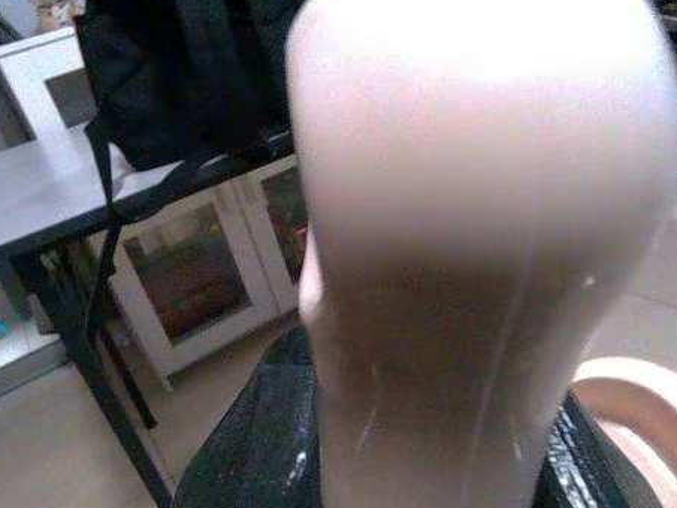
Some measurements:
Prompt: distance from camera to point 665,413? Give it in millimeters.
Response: around 546 mm

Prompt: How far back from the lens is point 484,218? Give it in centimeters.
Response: around 5.9 cm

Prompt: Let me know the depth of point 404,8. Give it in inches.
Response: around 2.3 in

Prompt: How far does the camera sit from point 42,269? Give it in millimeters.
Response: around 686 mm

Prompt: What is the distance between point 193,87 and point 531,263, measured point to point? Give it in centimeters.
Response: around 64.4 cm

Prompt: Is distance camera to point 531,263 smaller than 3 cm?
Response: nope

